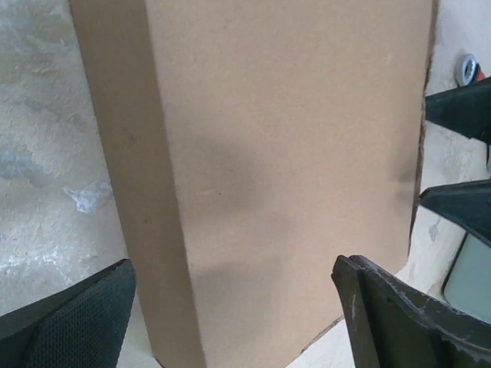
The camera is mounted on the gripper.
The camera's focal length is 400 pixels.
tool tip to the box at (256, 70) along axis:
5 cm
